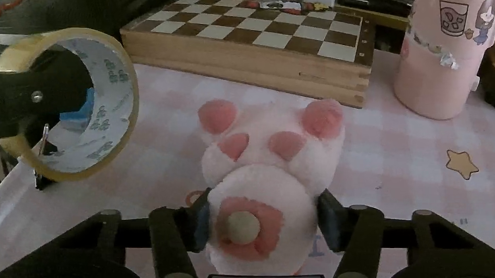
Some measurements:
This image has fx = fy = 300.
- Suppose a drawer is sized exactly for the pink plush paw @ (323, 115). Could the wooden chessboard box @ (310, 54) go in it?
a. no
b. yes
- a.
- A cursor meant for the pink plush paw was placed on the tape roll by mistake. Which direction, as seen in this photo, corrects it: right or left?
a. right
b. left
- a.
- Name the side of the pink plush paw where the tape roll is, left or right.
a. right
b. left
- b.
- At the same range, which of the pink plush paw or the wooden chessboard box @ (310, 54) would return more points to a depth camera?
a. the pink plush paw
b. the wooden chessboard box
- b.
